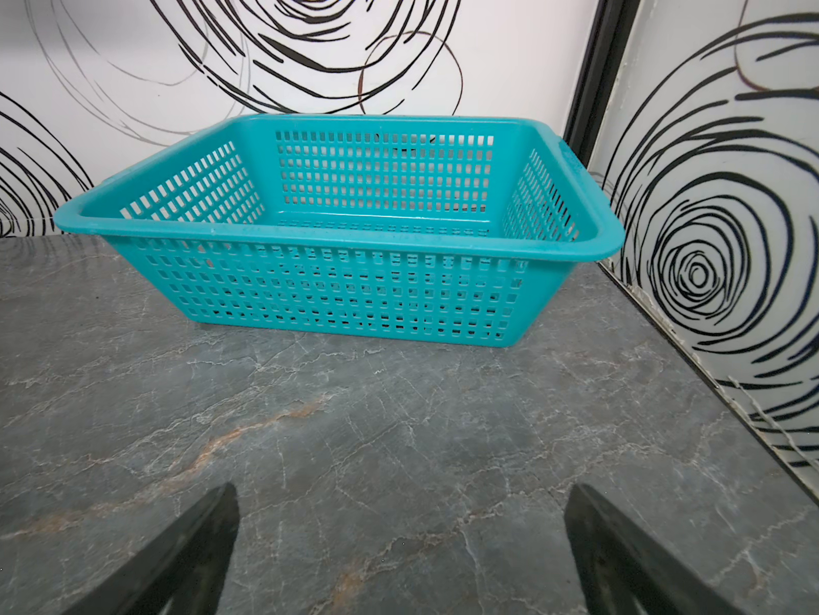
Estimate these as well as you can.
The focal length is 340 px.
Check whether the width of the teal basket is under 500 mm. Yep
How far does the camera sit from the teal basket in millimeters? 375 mm
